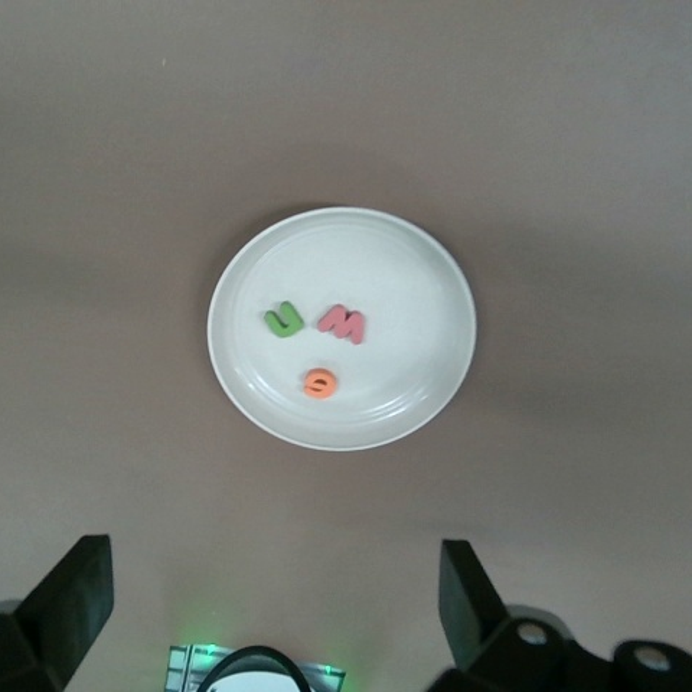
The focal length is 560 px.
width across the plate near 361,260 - 19.7 centimeters.
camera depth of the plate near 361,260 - 40.9 centimeters.
